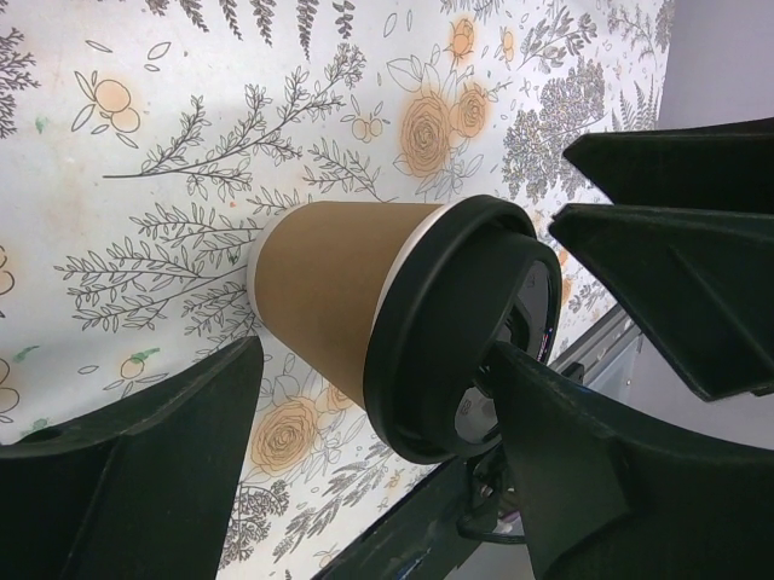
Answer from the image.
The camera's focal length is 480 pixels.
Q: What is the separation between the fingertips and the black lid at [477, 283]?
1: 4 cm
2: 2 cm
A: 1
